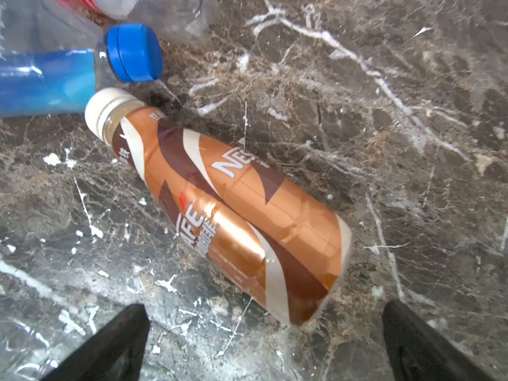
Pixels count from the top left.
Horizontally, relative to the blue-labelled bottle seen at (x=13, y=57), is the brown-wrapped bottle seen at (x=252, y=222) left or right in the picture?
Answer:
right
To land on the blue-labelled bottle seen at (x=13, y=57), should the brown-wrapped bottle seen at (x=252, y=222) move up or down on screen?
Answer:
up
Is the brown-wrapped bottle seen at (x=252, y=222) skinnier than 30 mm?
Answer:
no
